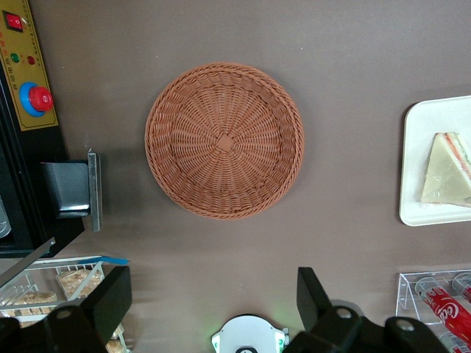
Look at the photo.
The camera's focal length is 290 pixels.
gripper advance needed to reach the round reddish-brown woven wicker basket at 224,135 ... 0.412m.
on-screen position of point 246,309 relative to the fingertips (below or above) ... Below.
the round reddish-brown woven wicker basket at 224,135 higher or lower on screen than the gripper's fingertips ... Higher.
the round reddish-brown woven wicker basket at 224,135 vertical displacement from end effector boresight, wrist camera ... Up: 0.072m.
